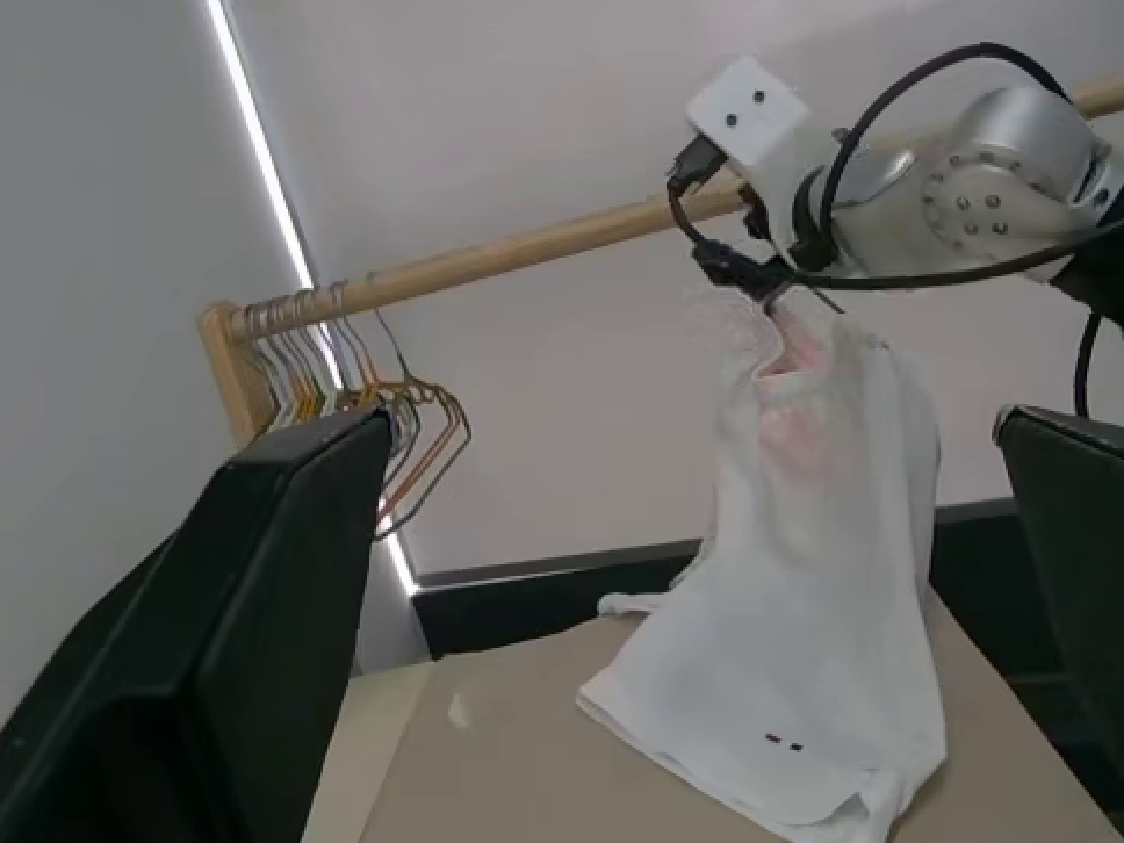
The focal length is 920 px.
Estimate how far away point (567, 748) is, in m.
0.573
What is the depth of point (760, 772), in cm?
49.5
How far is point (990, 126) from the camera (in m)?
0.341
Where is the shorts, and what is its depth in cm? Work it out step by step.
Position in the image: (807, 577)
Endpoints: (711, 795), (925, 394)
Apparent size = sqrt((925 - 711)^2 + (795 - 394)^2) = 455 px
Real size ≈ 26.9 cm
Depth = focal length * real size / apparent size = 920 * 26.9 / 455 = 54.4 cm
